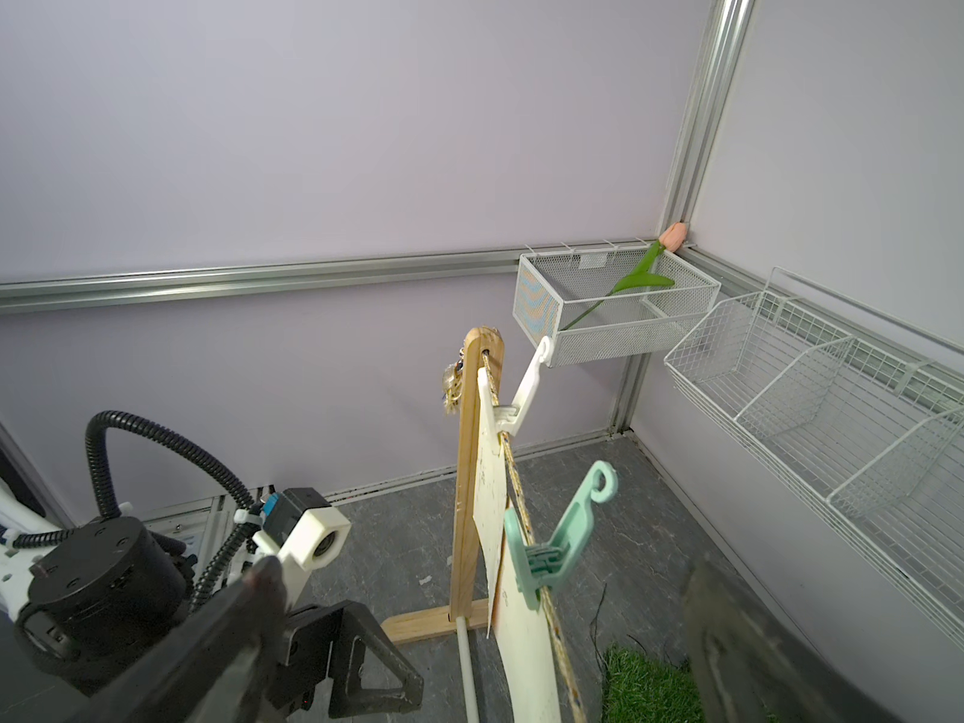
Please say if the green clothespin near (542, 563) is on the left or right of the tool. right
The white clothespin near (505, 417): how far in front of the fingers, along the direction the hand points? 13.5 cm
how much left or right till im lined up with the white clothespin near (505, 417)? 1.4 cm to the right
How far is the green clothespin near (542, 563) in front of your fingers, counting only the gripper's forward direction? 5.3 cm
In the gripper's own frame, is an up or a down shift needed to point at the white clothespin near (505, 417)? down
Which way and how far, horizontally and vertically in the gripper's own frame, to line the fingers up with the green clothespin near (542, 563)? 2.5 cm to the right, 6.2 cm down
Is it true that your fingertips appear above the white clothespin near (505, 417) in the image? no
